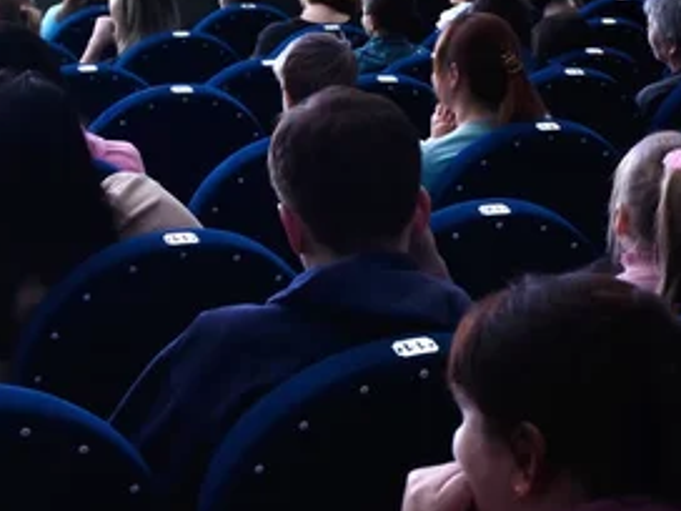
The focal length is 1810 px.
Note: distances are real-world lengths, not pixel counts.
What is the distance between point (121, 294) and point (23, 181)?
0.56 meters

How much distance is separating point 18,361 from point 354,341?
0.67 meters

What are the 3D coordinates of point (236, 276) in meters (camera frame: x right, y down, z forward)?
(-0.16, 0.03, 2.87)

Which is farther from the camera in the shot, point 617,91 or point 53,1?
point 53,1

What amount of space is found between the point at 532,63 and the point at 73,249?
3.80 metres

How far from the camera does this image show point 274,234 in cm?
404

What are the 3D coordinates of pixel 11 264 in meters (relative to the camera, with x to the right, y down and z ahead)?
(-0.59, 0.02, 3.25)

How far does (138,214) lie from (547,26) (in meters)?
3.76

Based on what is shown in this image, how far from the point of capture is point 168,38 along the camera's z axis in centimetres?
673

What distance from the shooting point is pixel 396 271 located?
2.49m

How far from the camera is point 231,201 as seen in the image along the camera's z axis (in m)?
3.94

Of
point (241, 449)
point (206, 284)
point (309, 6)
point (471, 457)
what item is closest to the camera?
point (471, 457)

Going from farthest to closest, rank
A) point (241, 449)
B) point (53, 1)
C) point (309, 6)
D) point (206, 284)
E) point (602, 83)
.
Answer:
point (53, 1) > point (309, 6) > point (602, 83) > point (206, 284) > point (241, 449)

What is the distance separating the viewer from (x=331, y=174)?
2.67 meters

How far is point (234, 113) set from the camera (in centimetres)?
476

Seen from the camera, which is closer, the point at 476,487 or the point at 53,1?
the point at 476,487

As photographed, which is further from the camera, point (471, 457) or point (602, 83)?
point (602, 83)

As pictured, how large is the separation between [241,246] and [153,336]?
20 centimetres

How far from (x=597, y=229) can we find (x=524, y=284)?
256 centimetres

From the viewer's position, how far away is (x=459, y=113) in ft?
14.9

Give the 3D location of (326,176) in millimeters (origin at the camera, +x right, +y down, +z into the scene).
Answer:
(-20, -116, 2665)

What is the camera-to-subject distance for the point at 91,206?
10.8 feet

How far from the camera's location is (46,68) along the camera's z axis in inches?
178
